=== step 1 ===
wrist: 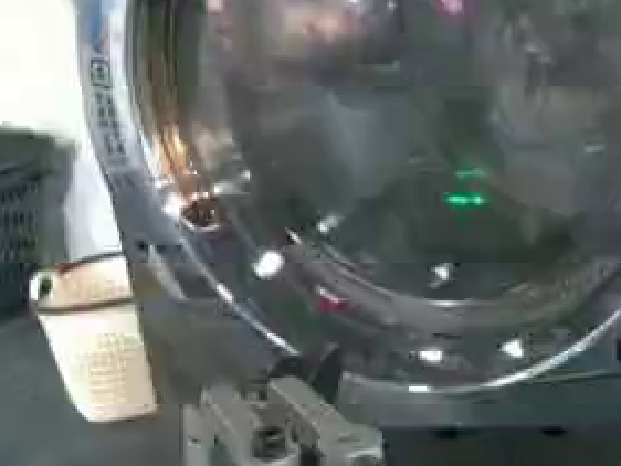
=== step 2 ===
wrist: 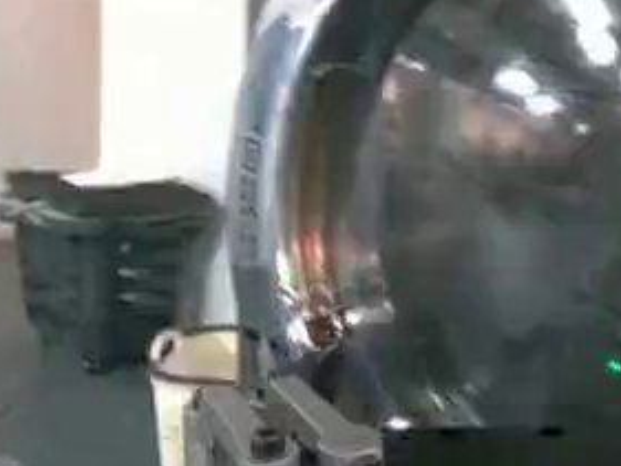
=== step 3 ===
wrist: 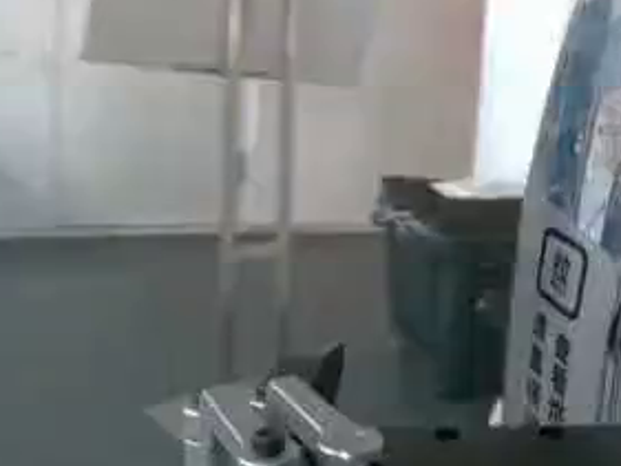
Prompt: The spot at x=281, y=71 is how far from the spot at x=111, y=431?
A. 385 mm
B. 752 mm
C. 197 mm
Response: B

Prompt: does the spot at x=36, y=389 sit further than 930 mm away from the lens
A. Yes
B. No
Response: A

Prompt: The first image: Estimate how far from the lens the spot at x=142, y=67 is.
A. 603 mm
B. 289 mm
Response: A

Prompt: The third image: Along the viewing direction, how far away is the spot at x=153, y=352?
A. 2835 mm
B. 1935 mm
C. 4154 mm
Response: B

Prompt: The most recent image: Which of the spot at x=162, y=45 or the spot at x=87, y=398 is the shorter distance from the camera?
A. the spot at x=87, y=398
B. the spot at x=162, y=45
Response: B

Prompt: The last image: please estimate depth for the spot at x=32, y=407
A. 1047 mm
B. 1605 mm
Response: B

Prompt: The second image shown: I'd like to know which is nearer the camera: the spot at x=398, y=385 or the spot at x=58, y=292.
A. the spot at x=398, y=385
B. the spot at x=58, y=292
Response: A

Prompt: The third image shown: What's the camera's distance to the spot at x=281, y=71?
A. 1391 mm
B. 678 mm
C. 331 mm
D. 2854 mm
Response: A

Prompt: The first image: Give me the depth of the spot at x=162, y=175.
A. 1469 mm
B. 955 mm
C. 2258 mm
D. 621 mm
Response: D

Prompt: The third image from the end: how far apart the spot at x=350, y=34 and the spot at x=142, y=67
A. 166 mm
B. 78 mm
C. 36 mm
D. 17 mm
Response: A

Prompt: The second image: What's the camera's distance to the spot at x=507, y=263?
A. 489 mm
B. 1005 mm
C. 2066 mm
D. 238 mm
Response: A

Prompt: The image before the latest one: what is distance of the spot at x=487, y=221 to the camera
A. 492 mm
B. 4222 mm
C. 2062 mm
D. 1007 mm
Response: A

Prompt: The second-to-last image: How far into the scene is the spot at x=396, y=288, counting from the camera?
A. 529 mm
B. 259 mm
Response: A

